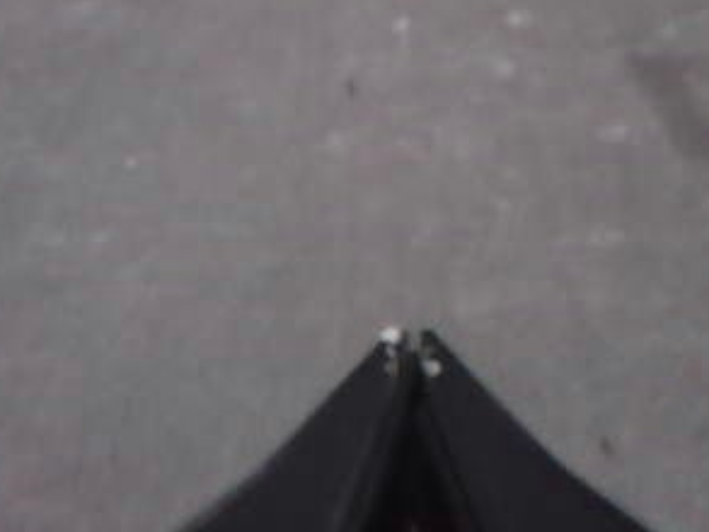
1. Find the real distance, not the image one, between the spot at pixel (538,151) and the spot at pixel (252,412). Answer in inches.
They're about 7.5 inches apart.
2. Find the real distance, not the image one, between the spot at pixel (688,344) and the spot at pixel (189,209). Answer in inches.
They're about 7.9 inches apart.
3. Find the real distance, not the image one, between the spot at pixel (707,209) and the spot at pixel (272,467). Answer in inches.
They're about 14.1 inches apart.
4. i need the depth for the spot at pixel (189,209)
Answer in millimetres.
Close to 444 millimetres.
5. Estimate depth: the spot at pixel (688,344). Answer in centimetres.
35.8 centimetres or so.
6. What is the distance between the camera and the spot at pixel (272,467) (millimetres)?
Close to 99 millimetres.
